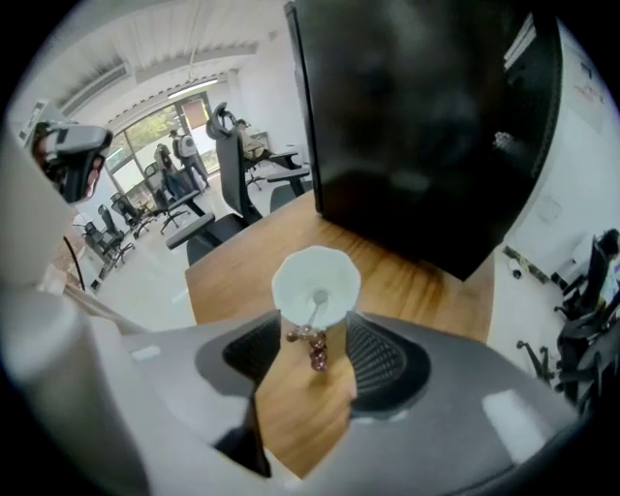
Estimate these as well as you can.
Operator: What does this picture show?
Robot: A fisheye view past two grey gripper jaws shows a pale mint container and a small cluster of dark reddish-brown pieces by a wooden tabletop, with a large black panel, office chairs and a few people beyond.
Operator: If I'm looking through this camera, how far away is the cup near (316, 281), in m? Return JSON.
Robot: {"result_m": 0.209}
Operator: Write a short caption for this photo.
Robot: A robot gripper works at a wooden desk in a bright office.
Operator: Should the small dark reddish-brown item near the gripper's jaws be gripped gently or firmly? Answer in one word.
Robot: Gently
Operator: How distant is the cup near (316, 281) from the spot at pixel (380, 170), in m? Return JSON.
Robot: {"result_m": 0.197}
